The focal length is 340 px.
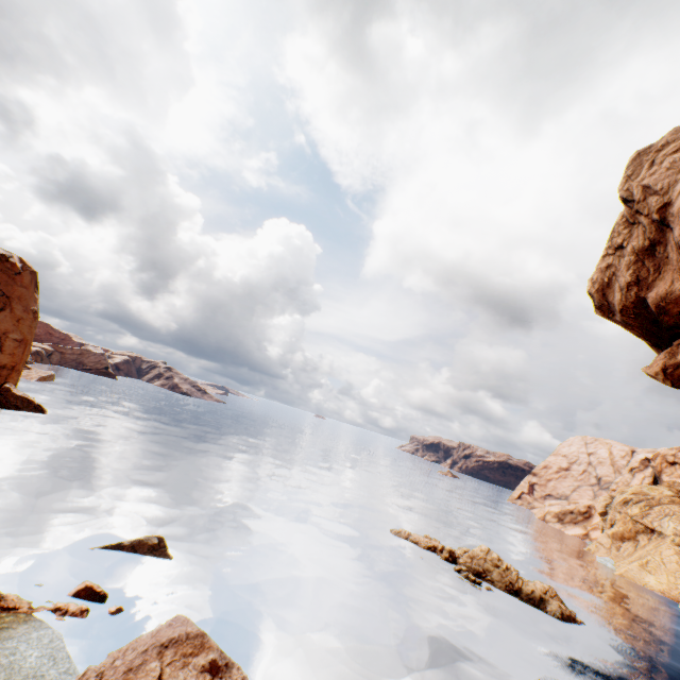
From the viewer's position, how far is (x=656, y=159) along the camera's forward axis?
775 inches

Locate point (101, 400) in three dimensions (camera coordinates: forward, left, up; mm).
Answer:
(67750, 47531, -11962)

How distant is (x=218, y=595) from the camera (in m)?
18.1

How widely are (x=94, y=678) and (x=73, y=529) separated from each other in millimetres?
12945

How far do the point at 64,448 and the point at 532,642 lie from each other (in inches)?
1675

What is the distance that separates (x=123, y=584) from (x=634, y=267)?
107 feet

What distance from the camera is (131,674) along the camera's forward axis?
10.5 meters

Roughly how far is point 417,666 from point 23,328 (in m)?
63.2

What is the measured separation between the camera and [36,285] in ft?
178

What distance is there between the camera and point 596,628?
28.8 m

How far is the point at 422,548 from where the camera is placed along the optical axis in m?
36.0

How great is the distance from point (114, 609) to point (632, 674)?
107 feet

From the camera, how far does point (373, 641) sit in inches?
717

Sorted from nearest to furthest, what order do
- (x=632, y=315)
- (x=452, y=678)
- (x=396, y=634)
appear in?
(x=452, y=678) < (x=396, y=634) < (x=632, y=315)

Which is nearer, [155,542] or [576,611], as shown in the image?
[155,542]

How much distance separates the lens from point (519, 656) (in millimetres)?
20969

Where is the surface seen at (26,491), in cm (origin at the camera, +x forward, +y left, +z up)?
(2292, 2117, -1021)

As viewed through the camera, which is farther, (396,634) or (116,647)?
(396,634)

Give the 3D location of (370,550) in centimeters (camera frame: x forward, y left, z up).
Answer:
(3094, -276, -1919)

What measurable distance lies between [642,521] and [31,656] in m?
82.9

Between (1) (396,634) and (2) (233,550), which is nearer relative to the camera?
(1) (396,634)

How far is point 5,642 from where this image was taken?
11555mm

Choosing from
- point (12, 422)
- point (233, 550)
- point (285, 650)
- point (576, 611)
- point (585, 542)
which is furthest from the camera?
point (585, 542)
